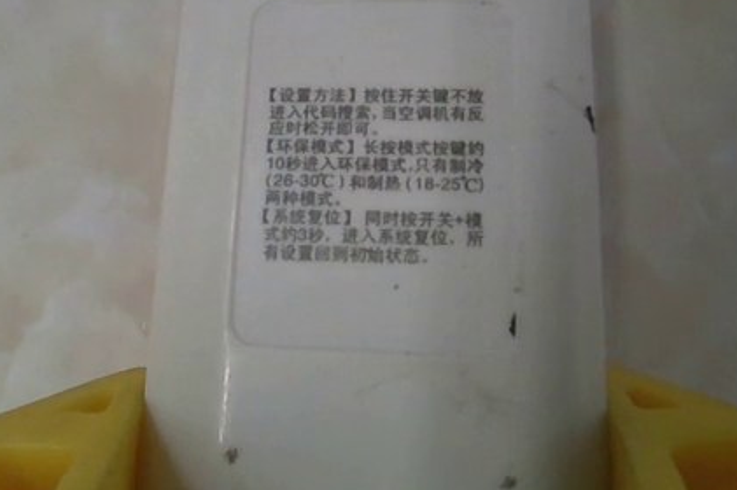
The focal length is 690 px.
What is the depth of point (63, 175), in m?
0.12
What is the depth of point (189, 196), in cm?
8.3
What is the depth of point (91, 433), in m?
0.07
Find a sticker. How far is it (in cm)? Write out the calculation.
Pixel: (380, 184)
Endpoints: (373, 348), (381, 0)
Span in pixels = sqrt((381 - 373)^2 + (348 - 0)^2) = 348 px
True span: about 4.2 cm
Distance from the camera = focal length * true span / span in pixels = 690 * 4.2 / 348 = 8.3 cm
